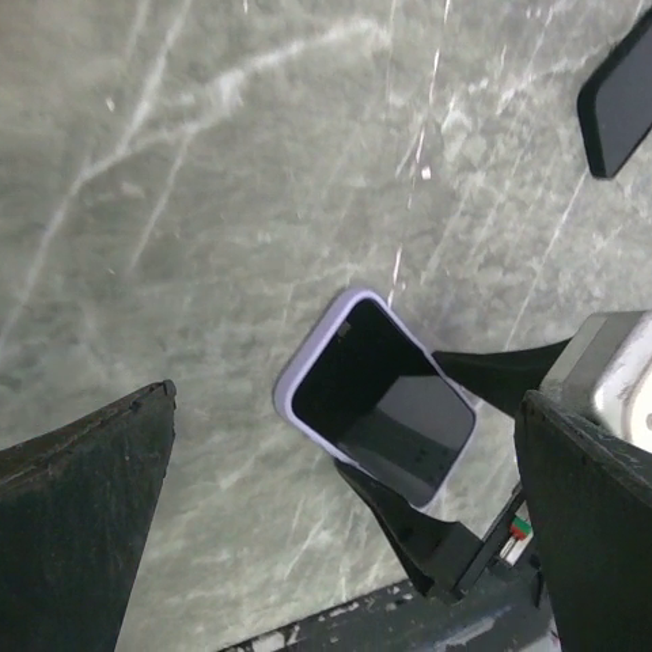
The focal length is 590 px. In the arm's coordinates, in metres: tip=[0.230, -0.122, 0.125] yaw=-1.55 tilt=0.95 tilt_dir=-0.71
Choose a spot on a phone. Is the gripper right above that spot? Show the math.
Phone: pixel (366, 394)
Where the gripper would land: (152, 322)
Offset right in the image ≈ 0.112 m
Offset up in the image ≈ -0.055 m
Image right, in the arm's axes = (cos(yaw), sin(yaw)) = (cos(-1.55), sin(-1.55)) = (0.021, -1.000)
Image up, in the arm's axes = (-sin(yaw), cos(yaw)) = (1.000, 0.021)
Move = offset right · image right + offset up · image up = 0.112 · (0.021, -1.000) + (-0.055) · (1.000, 0.021) = (-0.053, -0.113) m
Goal = tip + move = (0.230, -0.122) + (-0.053, -0.113) = (0.177, -0.235) m
Distance to move = √((-0.053)² + (-0.113)²) = 0.125 m
Lined up (within 0.02 m)? 0.125 ≥ 0.02, so no
